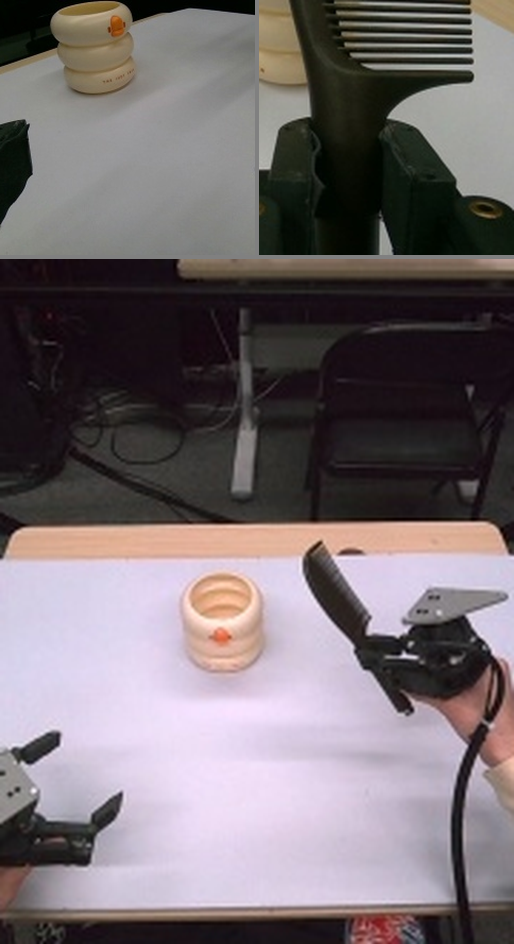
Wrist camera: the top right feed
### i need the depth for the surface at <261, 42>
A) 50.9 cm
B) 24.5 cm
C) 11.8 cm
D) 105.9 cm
B

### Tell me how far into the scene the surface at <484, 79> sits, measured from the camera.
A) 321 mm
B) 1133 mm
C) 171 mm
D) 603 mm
A

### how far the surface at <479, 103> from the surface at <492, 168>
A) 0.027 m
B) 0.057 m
B

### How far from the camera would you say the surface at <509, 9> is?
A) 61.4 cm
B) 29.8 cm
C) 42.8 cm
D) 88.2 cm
C

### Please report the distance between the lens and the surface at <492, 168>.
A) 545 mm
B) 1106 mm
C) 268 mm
C

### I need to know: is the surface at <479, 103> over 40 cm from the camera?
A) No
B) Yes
A

